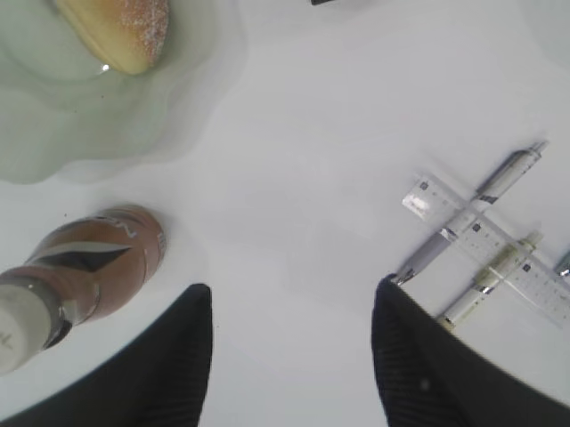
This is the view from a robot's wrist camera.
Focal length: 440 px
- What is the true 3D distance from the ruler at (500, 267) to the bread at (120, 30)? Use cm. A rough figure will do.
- Best guess: 30 centimeters.
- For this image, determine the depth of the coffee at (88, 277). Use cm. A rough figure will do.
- Maybe 21 centimeters.
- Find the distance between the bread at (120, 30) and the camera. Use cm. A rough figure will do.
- The depth is 24 centimeters.
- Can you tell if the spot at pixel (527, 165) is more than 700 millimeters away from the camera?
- no
